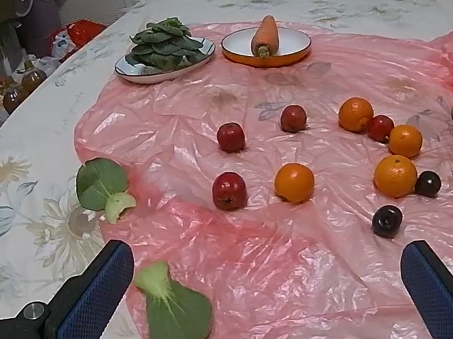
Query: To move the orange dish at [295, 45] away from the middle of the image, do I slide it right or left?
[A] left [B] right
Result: [B]
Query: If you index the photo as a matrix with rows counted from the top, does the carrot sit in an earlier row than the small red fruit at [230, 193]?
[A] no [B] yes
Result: [B]
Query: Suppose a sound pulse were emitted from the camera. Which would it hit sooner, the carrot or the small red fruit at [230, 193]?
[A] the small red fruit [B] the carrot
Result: [A]
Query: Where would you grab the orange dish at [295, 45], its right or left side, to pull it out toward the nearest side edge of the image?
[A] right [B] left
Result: [A]
